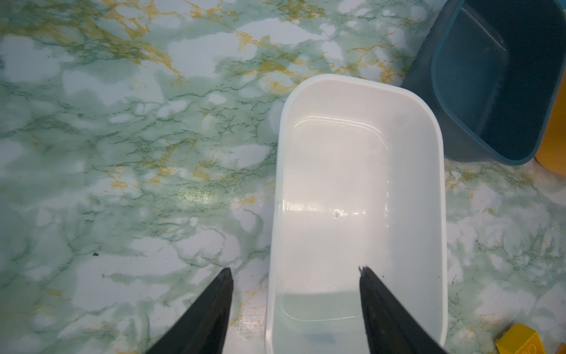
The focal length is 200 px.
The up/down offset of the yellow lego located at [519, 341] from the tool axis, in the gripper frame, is 0.21 meters down.
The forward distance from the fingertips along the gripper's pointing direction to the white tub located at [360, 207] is 0.13 meters.
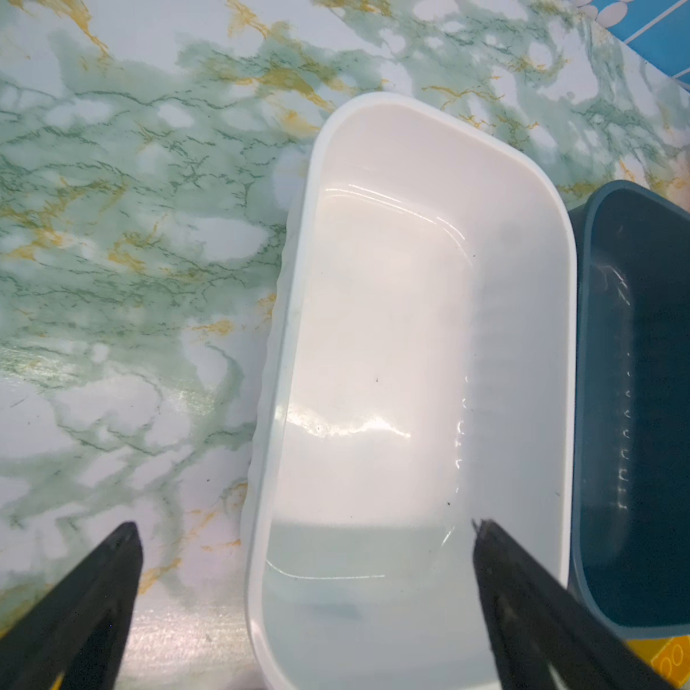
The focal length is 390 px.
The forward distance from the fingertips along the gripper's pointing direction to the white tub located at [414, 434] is 0.12 meters.
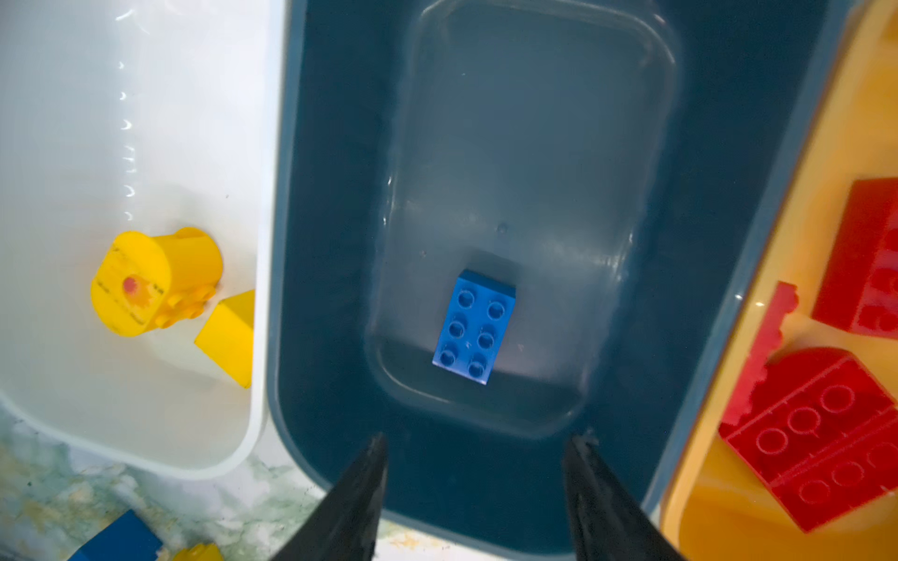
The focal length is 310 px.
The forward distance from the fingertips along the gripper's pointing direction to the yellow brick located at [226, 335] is 0.08 meters.
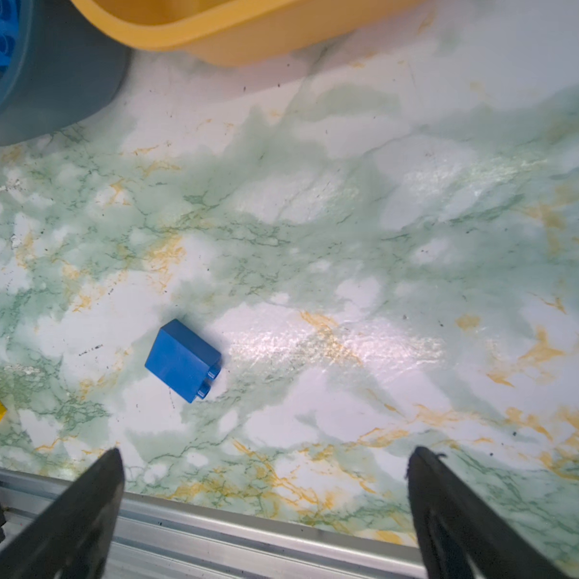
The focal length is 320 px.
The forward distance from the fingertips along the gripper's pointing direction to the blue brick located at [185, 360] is 0.09 meters.
